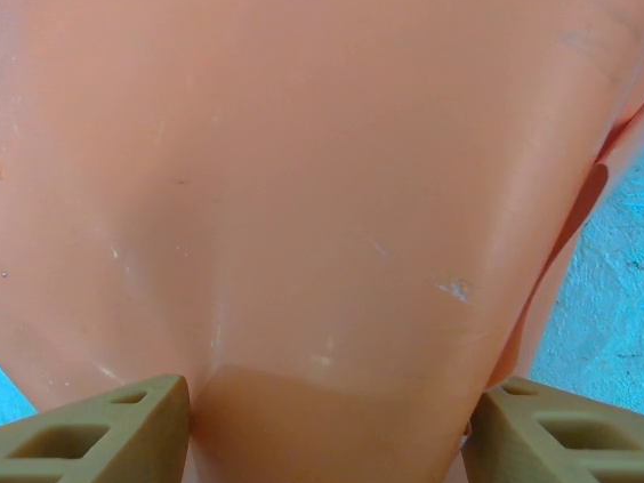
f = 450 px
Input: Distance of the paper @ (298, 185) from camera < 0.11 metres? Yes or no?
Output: yes
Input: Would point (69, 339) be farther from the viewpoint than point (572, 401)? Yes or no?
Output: yes
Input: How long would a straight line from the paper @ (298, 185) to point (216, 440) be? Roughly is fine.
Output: 0.05 metres
